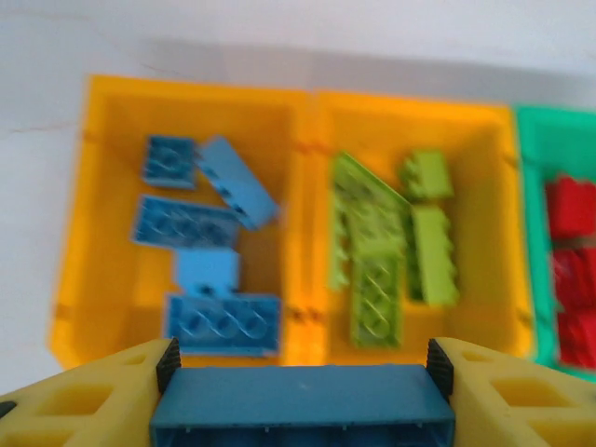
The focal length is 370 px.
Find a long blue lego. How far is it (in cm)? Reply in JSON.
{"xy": [303, 402], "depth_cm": 7.1}
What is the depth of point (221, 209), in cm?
24.1
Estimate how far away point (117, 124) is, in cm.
20.6
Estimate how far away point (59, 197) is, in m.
0.256
